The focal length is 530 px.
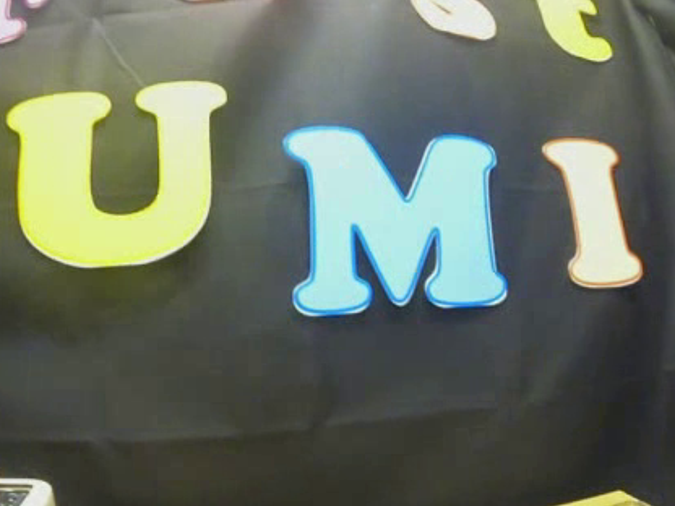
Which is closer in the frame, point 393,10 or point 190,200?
point 190,200

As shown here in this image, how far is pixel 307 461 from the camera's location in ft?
2.09

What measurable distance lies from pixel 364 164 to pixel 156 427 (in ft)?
1.61

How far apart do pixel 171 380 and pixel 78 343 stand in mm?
130

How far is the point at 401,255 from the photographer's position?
731mm

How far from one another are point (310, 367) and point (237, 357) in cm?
9.5

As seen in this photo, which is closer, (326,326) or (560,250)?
(326,326)

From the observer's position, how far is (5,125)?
626 mm

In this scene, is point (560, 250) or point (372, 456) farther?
point (560, 250)

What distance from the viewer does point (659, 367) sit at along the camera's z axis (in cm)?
85.0

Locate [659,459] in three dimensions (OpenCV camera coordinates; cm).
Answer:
(65.5, 39.8, 82.5)

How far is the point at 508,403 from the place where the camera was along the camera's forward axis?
29.14 inches

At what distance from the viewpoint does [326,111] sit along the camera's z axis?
754 mm

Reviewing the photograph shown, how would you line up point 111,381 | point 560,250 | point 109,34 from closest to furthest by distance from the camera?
point 111,381 < point 109,34 < point 560,250

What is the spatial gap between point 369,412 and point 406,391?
0.204 feet

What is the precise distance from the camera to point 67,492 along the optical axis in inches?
21.71

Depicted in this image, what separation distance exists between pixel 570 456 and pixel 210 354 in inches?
24.05

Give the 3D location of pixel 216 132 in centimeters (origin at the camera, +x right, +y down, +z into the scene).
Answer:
(-15.5, -19.4, 70.0)

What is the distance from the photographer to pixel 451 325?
0.73 meters

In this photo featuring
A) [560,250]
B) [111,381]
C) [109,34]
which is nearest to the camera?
[111,381]

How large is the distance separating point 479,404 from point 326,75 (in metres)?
0.59

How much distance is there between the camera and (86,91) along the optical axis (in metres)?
0.67

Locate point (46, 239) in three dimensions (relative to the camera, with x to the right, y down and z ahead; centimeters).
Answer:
(-36.3, -3.4, 60.5)
